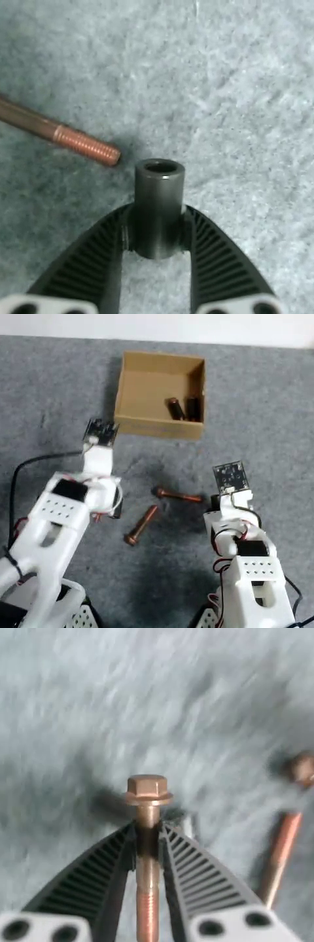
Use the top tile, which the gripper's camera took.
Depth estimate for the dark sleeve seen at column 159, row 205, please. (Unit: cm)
10.3cm

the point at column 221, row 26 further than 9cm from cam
yes

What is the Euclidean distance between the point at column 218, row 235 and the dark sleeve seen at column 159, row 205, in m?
0.022m

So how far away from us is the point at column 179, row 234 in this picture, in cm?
11.1cm

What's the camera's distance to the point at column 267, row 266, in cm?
13.5cm

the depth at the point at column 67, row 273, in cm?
8.1cm

